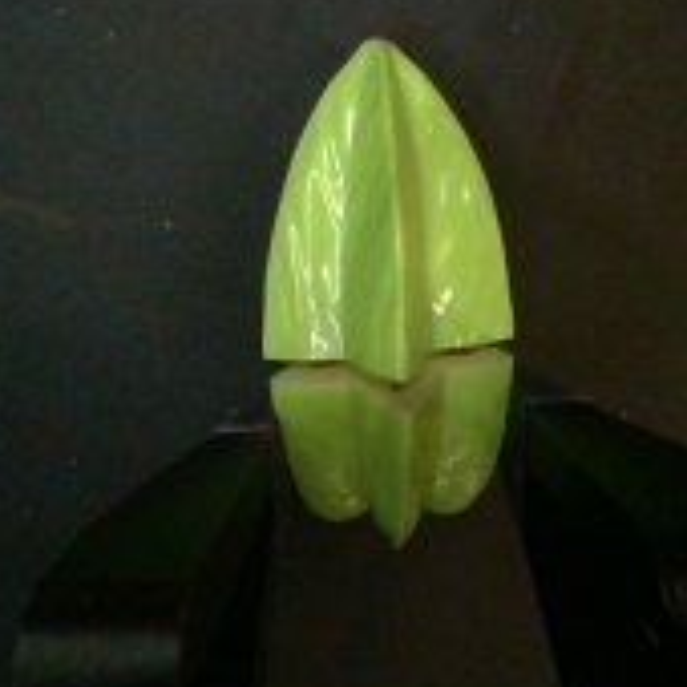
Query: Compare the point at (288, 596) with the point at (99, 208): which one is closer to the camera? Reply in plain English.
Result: Weighing the point at (288, 596) against the point at (99, 208) for camera distance, the nearer is the point at (99, 208).
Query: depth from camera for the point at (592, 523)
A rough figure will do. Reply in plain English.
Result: In this image, the depth of the point at (592, 523) is roughly 9 centimetres.
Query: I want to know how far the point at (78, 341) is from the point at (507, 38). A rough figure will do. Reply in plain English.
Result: The point at (78, 341) and the point at (507, 38) are 12 centimetres apart.
